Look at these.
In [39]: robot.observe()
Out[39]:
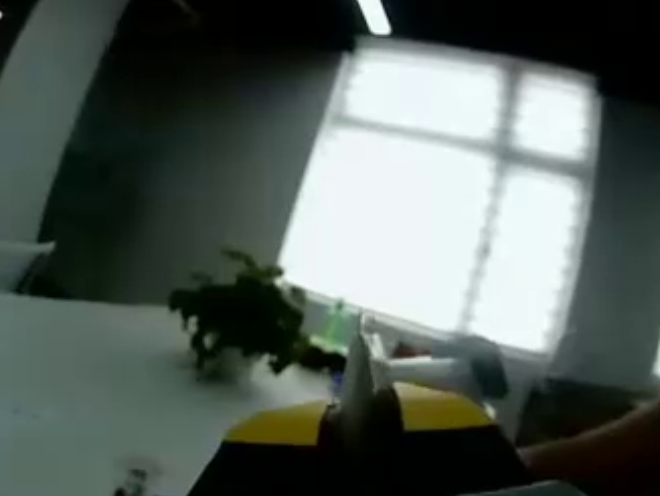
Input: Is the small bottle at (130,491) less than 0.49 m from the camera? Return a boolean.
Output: True
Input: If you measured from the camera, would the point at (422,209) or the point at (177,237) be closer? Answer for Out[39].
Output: point at (422,209)
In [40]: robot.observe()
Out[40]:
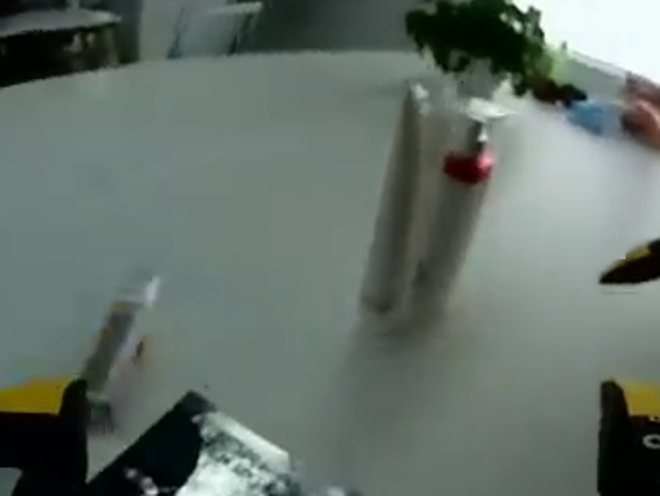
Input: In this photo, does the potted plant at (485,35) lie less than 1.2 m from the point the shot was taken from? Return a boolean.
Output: True
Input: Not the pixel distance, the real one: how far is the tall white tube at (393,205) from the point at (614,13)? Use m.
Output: 2.39
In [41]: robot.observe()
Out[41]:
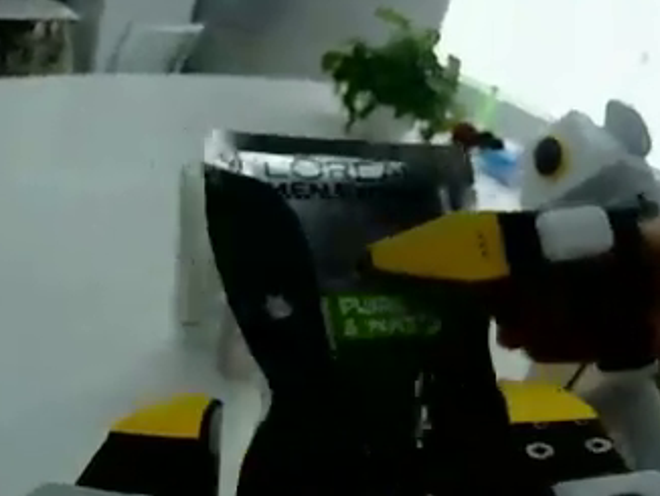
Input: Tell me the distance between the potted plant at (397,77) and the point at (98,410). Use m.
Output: 0.94
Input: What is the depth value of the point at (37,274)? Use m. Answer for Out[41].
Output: 0.39
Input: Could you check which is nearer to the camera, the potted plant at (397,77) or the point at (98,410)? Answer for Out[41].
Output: point at (98,410)
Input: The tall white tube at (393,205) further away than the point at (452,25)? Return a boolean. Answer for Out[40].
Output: False
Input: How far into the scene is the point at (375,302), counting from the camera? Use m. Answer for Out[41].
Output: 0.14
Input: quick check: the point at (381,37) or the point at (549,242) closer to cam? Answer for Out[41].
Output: point at (549,242)
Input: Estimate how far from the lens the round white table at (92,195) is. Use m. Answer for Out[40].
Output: 0.42
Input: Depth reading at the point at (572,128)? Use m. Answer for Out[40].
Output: 0.99
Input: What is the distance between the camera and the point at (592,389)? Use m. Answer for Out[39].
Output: 2.07
